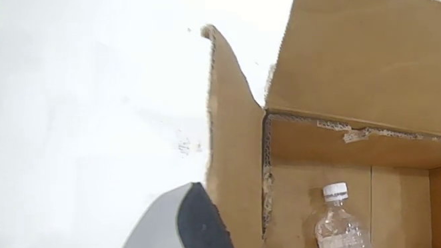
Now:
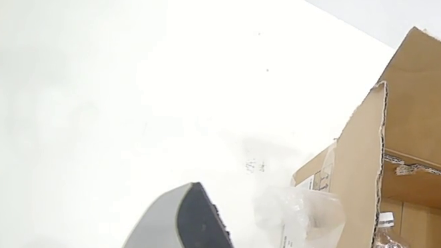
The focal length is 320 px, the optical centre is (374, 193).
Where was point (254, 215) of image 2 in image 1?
hidden
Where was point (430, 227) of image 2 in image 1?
[404, 189]
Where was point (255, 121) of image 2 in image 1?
[183, 93]
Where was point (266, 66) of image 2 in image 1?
[188, 24]
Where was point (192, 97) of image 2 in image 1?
[101, 74]
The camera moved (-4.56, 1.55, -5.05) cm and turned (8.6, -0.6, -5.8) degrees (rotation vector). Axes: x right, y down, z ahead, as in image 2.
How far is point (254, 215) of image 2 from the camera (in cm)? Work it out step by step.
Match in image 1: hidden, so can't triangulate
Depth by eye ≈ 40.8 cm
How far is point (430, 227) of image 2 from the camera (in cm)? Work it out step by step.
Match in image 1: (404, 189)
Lens distortion: small
Corrected for the turn = (404, 189) rotated by (-8.6, 0.6, 5.8) degrees = (406, 241)
Parallax in x = 406 - 430 = -24 px
Pixels from centre = 406 - 374 = 32 px
Depth = (focal length × move right - pixels from centre × move ahead) / parallax = (320 × (-4.56) - 32 × (-5.05)) / (-24) = (-1459.2 - (-161.6)) / (-24) = -1297.6 / (-24) = 54.1 cm
